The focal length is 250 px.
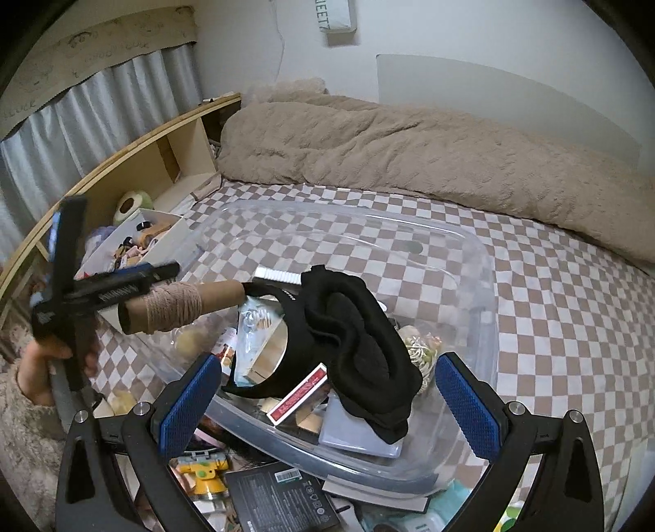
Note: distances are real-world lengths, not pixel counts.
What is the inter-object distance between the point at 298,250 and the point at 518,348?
0.493m

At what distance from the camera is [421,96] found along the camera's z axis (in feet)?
2.235

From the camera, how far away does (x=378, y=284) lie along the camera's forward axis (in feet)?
1.541

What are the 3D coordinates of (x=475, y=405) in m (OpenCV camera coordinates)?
(0.052, 0.045, 0.072)

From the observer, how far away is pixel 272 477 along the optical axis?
213mm

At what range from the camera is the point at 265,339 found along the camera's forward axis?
1.214ft

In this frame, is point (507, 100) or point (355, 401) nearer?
point (355, 401)

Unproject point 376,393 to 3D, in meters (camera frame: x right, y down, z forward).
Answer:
(0.047, 0.116, 0.239)

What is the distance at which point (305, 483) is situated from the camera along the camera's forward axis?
0.210 m

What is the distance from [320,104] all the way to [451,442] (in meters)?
0.931

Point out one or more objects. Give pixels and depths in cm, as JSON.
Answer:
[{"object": "tube", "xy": [176, 307], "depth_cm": 26.4}, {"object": "black cloth", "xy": [360, 348], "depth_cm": 27.8}, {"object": "container", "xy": [486, 287], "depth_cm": 19.9}]

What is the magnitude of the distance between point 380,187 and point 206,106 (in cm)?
72.9

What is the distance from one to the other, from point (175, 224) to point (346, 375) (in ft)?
1.688

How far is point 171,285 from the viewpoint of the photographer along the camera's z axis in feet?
0.904

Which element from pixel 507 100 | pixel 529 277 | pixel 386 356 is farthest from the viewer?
pixel 507 100

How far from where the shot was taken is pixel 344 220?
309 mm

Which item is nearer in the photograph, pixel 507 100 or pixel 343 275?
pixel 343 275

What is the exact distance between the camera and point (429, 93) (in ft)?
2.162
